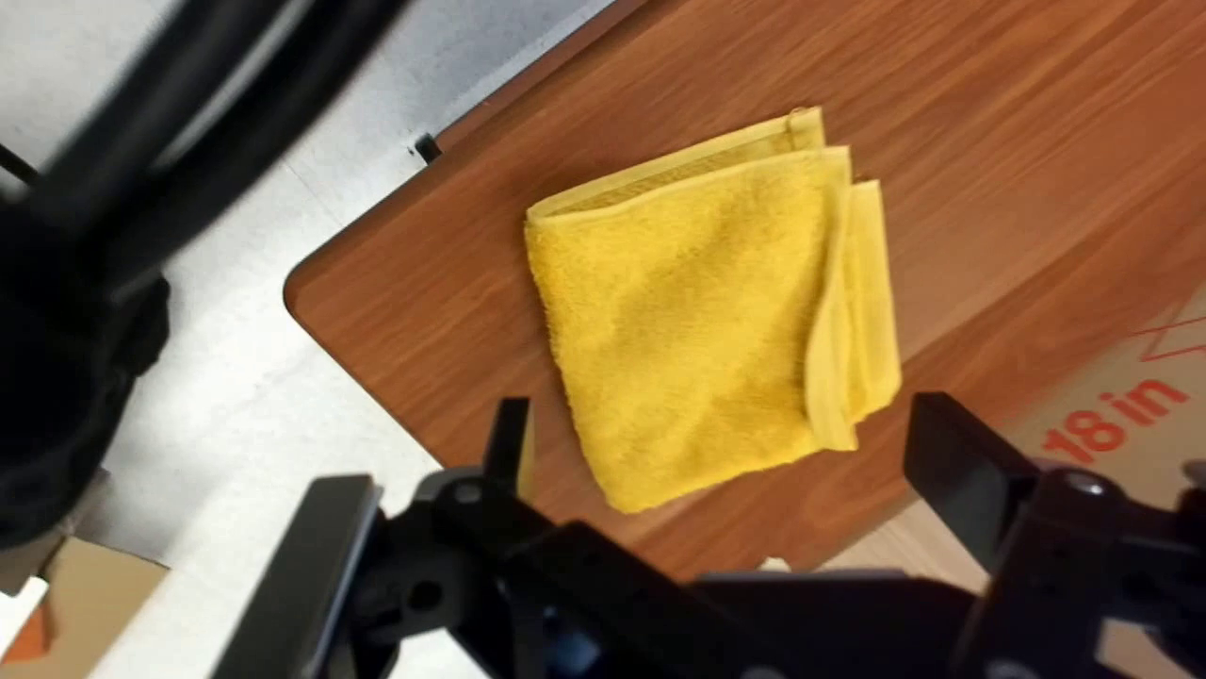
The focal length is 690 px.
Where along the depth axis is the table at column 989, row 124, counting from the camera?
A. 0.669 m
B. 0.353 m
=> B. 0.353 m
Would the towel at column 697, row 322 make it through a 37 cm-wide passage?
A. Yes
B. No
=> A. Yes
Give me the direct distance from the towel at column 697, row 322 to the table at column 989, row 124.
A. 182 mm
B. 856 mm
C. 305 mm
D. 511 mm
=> A. 182 mm
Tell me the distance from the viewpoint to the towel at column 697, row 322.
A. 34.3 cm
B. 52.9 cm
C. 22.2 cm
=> A. 34.3 cm
